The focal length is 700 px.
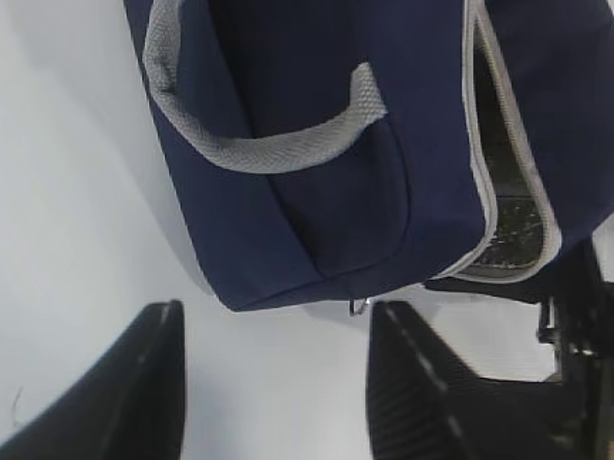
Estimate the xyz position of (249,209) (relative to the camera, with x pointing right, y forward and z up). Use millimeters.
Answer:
(-27, 322, 9)

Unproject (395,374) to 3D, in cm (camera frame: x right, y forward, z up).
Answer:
(1.3, 10.3, -2.0)

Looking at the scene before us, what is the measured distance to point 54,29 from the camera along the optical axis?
0.399m

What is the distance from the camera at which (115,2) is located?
411mm

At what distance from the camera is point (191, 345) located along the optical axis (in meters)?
0.420

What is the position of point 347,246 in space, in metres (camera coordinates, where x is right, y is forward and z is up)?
(0.016, 0.285, -0.006)

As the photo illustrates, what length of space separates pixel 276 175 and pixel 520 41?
12.8 cm

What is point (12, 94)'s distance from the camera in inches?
15.35

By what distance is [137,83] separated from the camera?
0.417 meters

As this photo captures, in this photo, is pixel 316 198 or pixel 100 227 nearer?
pixel 316 198

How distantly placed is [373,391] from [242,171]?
18.0cm

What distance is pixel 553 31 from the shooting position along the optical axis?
323 millimetres

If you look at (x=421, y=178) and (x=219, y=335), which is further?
(x=219, y=335)

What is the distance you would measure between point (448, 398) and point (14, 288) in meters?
0.346

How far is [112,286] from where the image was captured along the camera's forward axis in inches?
15.94

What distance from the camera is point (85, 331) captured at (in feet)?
1.303

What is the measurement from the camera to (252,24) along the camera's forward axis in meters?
0.291

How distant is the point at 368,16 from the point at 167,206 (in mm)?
219

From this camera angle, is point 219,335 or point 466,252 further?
point 219,335

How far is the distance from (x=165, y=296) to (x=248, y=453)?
0.106 meters
